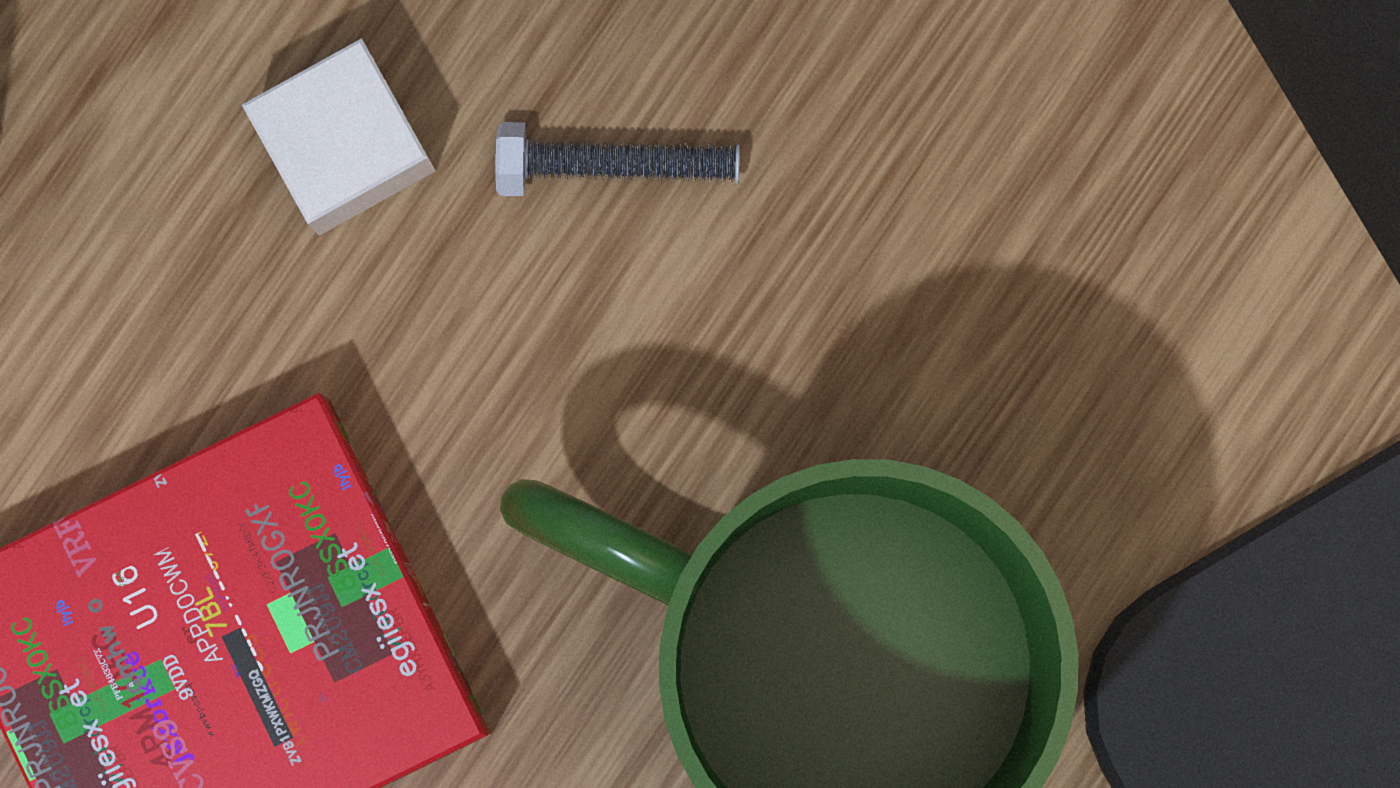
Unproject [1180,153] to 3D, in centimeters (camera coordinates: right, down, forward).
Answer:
(9.4, -4.7, 92.7)

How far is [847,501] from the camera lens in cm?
91.9

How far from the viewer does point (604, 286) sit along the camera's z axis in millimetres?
926

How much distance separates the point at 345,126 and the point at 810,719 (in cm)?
14.5

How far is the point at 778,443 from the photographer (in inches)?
36.38

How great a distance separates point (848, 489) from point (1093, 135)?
3.56 inches

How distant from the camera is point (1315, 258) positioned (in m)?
0.926

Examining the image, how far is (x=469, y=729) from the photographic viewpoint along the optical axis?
89.3cm

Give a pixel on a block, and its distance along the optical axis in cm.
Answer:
(338, 137), 90.2 cm

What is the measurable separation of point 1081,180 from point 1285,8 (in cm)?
15.6

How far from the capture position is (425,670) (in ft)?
2.933

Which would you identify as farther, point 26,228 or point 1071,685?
point 26,228

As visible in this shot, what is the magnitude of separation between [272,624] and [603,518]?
0.273 feet

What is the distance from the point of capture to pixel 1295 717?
0.911m

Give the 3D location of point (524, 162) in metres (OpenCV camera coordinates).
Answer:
(-0.034, -0.045, 0.918)

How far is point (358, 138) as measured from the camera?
902 millimetres
